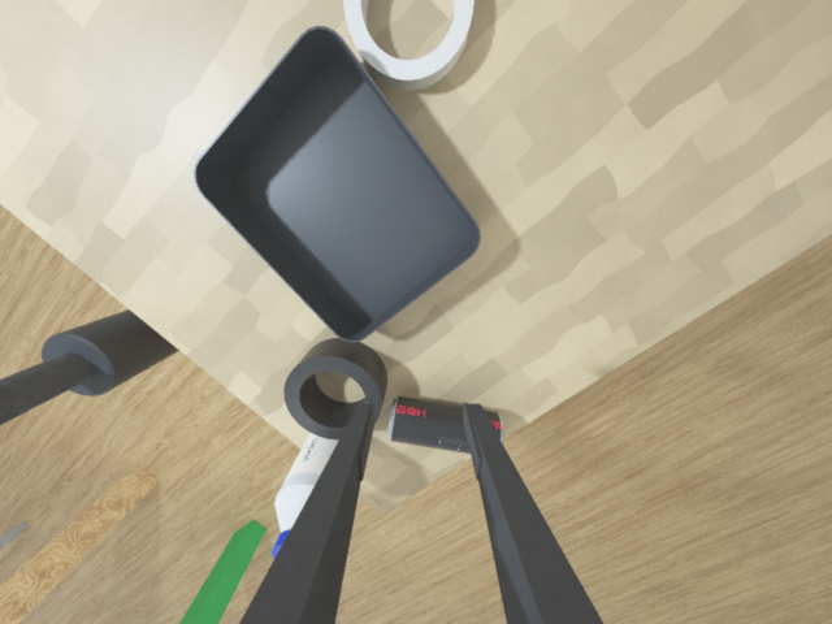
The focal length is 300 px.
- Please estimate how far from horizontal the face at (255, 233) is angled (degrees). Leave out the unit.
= 90
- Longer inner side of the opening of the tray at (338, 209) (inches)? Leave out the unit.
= 8
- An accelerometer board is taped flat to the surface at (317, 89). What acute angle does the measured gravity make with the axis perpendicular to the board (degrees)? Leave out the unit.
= 1
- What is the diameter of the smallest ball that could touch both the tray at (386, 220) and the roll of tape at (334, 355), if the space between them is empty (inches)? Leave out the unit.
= 1
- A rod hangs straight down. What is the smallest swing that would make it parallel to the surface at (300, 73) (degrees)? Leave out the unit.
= 0
